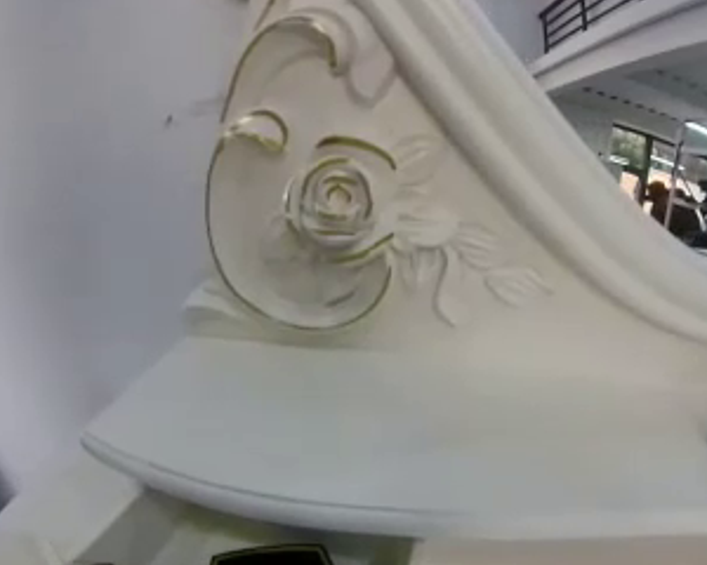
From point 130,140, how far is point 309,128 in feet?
0.48

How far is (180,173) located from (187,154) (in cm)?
1.5

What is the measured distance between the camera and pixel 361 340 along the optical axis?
0.24 metres

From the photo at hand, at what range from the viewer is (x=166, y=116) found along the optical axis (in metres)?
0.24

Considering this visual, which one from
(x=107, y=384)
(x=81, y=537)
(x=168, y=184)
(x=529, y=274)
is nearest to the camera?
(x=81, y=537)

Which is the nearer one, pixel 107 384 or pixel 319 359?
pixel 319 359

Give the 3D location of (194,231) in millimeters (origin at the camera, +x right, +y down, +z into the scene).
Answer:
(-118, -44, 263)

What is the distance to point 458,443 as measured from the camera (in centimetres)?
16.7

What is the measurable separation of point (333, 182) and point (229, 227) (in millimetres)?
71

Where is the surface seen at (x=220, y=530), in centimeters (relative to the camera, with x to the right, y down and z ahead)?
(-7.3, 14.6, 16.6)

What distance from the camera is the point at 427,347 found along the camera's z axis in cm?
23.8

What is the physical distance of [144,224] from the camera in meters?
0.26

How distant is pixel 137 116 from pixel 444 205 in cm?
22.2

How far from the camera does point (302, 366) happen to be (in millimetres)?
224

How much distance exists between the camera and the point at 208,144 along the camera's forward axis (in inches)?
9.66

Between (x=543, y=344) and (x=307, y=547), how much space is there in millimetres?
191

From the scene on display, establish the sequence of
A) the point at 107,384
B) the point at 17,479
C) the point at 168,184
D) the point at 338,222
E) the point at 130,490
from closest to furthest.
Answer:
the point at 130,490 < the point at 338,222 < the point at 168,184 < the point at 107,384 < the point at 17,479

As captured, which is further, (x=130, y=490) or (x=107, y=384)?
(x=107, y=384)

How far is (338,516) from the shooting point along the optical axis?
11.8cm

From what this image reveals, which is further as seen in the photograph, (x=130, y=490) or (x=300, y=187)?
(x=300, y=187)

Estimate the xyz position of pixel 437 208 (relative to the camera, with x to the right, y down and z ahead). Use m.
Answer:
(0.047, -0.042, 0.218)

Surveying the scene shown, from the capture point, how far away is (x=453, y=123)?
196 mm

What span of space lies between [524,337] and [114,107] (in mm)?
332
